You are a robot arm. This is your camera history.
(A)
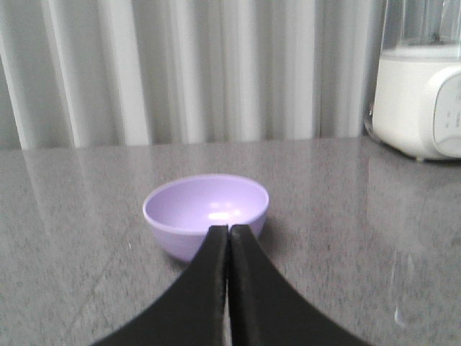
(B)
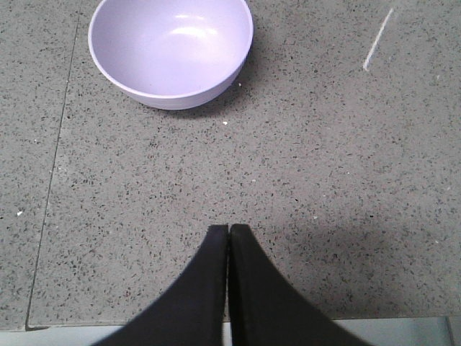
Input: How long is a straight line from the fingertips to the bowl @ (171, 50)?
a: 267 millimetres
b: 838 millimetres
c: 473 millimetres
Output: a
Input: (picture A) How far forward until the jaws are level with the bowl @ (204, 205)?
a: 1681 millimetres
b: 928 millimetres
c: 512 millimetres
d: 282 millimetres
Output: d
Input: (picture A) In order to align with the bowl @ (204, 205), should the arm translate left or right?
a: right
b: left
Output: b
